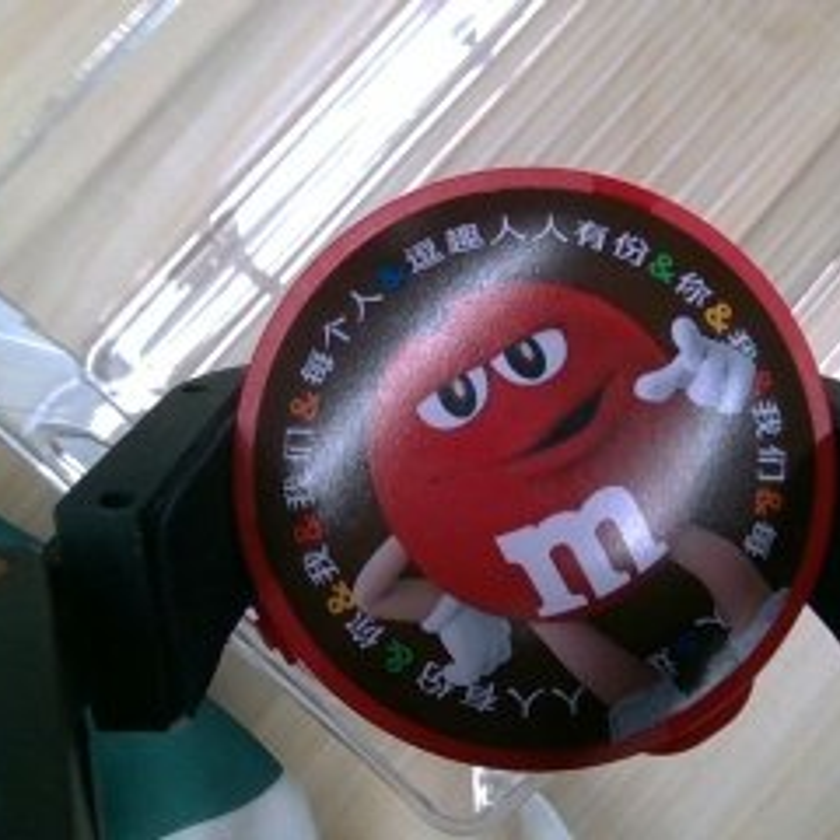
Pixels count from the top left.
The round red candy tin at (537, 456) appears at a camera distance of 7.7 centimetres.
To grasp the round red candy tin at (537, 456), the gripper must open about 6.2 centimetres.
